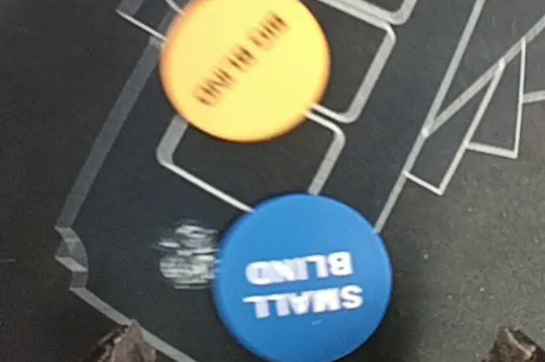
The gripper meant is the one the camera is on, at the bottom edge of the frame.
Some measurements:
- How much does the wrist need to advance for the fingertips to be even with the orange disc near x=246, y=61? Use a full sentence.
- For the fingertips to be even with the orange disc near x=246, y=61, the arm must advance 69 mm.
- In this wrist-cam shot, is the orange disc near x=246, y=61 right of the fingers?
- No.
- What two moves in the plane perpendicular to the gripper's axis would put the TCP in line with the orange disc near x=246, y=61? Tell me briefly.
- It's 22 mm to the left and 44 mm up.
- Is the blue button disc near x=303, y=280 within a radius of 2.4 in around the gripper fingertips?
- Yes.
